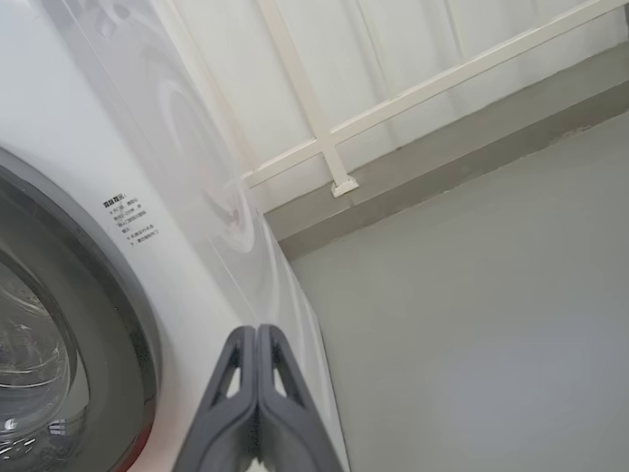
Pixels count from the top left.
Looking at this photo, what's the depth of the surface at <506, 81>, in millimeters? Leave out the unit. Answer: 1479
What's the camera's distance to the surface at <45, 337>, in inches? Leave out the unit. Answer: 17.9
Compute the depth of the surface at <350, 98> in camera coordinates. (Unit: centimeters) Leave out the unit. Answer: 139.8
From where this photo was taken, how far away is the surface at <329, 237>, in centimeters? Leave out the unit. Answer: 132.1
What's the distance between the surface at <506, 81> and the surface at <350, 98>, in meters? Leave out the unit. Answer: 0.466
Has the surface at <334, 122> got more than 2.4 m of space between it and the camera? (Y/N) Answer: N
